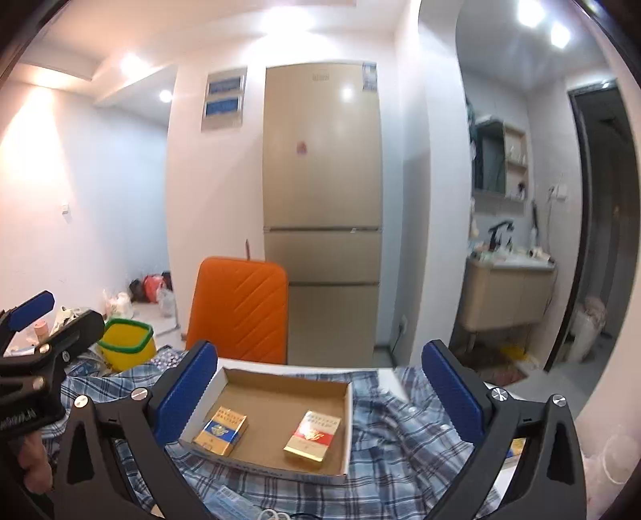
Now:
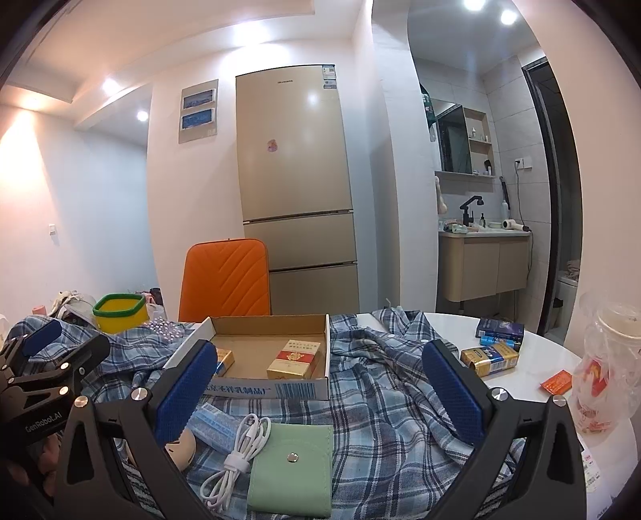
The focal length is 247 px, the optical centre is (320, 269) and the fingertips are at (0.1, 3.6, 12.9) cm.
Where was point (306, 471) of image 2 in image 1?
out of view
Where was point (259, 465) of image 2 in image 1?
out of view
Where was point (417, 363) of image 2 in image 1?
[433, 461]
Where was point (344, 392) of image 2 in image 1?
[359, 477]
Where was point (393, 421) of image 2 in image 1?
[400, 514]
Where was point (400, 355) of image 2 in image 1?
[419, 448]
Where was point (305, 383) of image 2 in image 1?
[323, 476]
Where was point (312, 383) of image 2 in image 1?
[330, 477]
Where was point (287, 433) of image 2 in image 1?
out of view
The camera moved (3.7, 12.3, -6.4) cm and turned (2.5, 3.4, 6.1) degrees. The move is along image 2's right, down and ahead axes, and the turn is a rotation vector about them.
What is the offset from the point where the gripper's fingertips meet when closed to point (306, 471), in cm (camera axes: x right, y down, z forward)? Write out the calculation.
Match in image 1: out of view, so can't triangulate
Depth by eye: about 15.8 cm
Right of the camera: about -1.2 cm
Down from the camera: about 17.3 cm
From the fingertips = (right, down, depth) - fingertips = (-1.2, 17.3, 15.8) - (0.1, 3.6, 12.9) = (-1.3, 13.7, 2.9) cm
Between the fingers? no
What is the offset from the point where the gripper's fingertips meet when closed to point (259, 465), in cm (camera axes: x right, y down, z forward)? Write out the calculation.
Match in image 1: out of view, so can't triangulate
Depth by eye: about 16.3 cm
Right of the camera: about -5.5 cm
Down from the camera: about 17.4 cm
From the fingertips = (right, down, depth) - fingertips = (-5.5, 17.4, 16.3) - (0.1, 3.6, 12.9) = (-5.6, 13.8, 3.4) cm
Between the fingers? no
